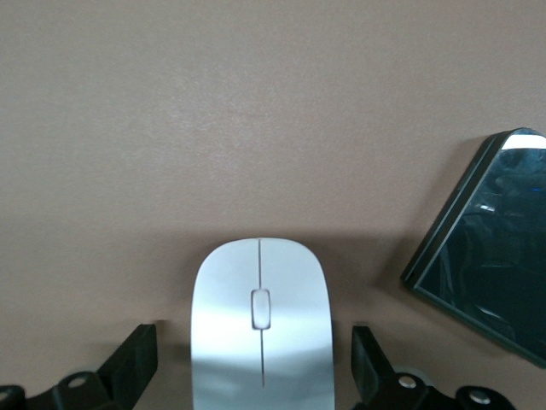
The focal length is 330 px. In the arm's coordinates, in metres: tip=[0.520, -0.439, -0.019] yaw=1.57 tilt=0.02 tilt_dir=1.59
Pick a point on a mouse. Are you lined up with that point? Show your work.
Mouse: at (260, 345)
Where the gripper would land: (254, 333)
Gap right in the image ≈ 0.004 m
Gap up in the image ≈ 0.011 m, after correcting for the viewing angle (in raw pixels, the point is below the landing spot)
Image right, in the arm's axes = (cos(yaw), sin(yaw)) = (cos(1.57), sin(1.57)) = (0.001, 1.000)
Image up, in the arm's axes = (-sin(yaw), cos(yaw)) = (-1.000, 0.001)
Move = gap right × image right + gap up × image up = 0.004 × (0.001, 1.000) + 0.011 × (-1.000, 0.001) = (-0.011, 0.004) m
New position = tip + move = (0.520, -0.439) + (-0.011, 0.004) = (0.509, -0.435) m
Length of the move = √((-0.011)² + 0.004²) = 0.012 m
Lined up (within 0.02 m)? 0.012 < 0.02, so yes
